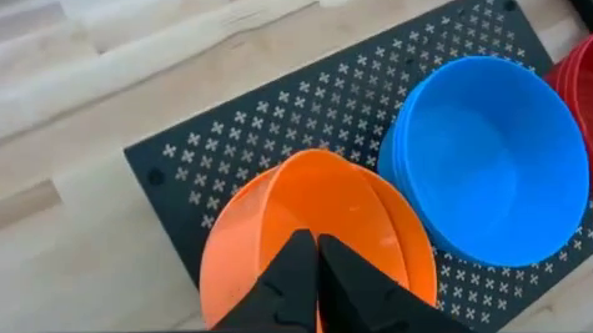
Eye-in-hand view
Q: what depth is pixel <41, 186> at
A: 0.338 m
Q: what depth is pixel <212, 45> at
A: 0.403 m
Q: what depth is pixel <176, 170> at
A: 0.237 m
Q: what depth is pixel <363, 13> at
A: 0.456 m
Q: what depth is pixel <346, 316> at
A: 0.074 m
Q: what depth is pixel <244, 139> at
A: 0.252 m
